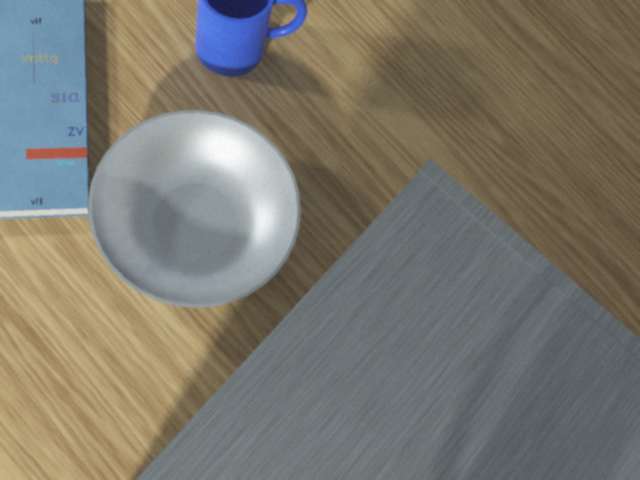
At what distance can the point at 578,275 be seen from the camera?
2.839 ft

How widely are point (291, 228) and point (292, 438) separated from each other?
0.315 m

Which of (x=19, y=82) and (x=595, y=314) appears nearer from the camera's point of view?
(x=595, y=314)

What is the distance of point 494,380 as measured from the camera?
0.528 meters

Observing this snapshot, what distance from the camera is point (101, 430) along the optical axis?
746 mm

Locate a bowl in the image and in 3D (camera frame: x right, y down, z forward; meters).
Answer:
(194,208), at (-0.117, -0.029, 0.818)

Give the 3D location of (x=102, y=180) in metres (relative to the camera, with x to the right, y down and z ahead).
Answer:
(-0.191, -0.052, 0.774)

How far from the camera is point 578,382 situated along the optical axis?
0.537 meters

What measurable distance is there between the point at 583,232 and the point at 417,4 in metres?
0.295

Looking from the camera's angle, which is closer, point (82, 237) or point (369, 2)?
point (82, 237)

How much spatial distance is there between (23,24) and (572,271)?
0.578 m

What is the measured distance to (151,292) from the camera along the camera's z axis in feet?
2.462

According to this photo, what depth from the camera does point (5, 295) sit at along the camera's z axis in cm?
76.8

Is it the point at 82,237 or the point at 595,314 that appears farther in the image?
the point at 82,237

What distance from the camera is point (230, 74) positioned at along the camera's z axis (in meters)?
0.866

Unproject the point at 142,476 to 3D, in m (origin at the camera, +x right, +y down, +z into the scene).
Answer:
(-0.096, 0.129, 0.478)

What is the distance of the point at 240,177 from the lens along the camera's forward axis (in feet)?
2.714

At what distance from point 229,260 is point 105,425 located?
7.10 inches
